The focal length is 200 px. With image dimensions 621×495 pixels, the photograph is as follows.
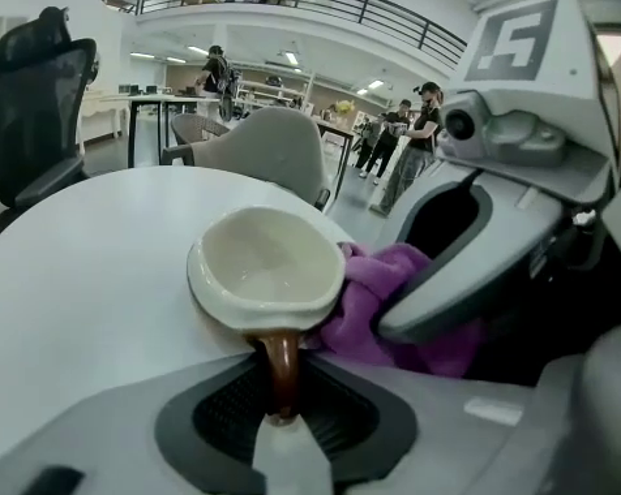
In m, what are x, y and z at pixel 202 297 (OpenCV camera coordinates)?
(-0.059, 0.028, 0.095)

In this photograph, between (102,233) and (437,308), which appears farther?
(102,233)

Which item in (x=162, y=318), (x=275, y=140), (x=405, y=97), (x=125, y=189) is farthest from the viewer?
(x=405, y=97)

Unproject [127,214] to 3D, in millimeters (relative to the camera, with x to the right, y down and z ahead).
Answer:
(-232, -47, 186)

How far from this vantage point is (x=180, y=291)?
0.496 ft

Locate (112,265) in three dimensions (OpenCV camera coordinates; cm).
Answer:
(-19.2, 1.5, 13.5)

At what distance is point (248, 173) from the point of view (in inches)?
27.94

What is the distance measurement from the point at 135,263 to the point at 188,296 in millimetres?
71

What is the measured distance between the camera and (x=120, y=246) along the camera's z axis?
0.498 ft

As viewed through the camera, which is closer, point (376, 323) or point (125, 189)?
point (376, 323)

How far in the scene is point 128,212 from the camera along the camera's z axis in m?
0.188

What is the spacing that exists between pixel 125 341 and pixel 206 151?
0.697 metres

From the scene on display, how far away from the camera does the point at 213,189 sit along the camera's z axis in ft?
0.938

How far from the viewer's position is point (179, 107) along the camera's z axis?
44.67 inches

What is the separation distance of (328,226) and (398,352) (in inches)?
9.14

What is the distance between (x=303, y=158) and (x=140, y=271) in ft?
2.123

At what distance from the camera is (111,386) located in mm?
73

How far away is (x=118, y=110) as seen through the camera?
1808 mm

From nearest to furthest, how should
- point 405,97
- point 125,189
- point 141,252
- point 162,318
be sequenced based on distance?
point 162,318, point 141,252, point 125,189, point 405,97

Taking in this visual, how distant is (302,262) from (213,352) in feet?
0.320

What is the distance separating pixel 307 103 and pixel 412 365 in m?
5.228

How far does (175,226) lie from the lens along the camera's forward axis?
0.205 metres

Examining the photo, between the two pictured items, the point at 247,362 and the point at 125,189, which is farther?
the point at 125,189
